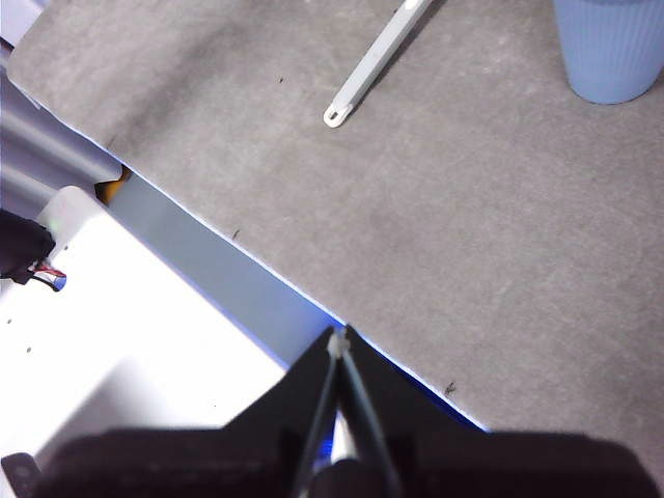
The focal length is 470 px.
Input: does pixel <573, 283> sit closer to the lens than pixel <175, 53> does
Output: Yes
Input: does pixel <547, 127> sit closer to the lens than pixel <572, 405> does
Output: No
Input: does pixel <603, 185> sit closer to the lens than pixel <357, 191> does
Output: Yes
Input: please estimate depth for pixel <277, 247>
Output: 39.2 cm
